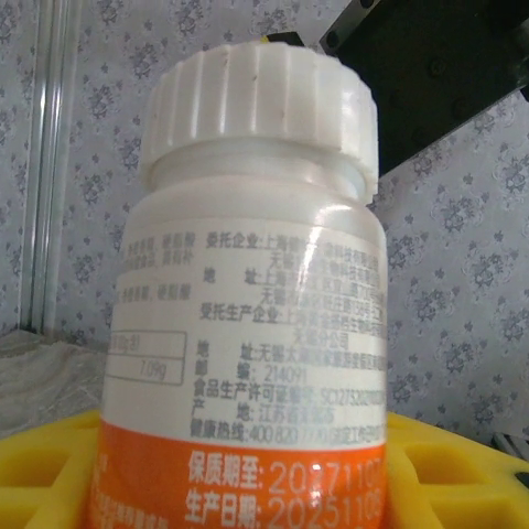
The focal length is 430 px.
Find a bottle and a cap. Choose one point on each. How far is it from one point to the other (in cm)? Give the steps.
Bottle: at (244, 413), depth ≈ 4.9 cm
Cap: at (278, 90), depth ≈ 5.9 cm
Gap in the image plane ≈ 4.1 cm
Depth gap = 5.9 − 4.9 = 1.0 cm
Distance = √(gap in the image plane² + depth gap²) = √(4.1² + 1.0²) = 4.2 cm
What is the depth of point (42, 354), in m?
0.61
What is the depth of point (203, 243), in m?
0.05
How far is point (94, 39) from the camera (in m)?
0.62
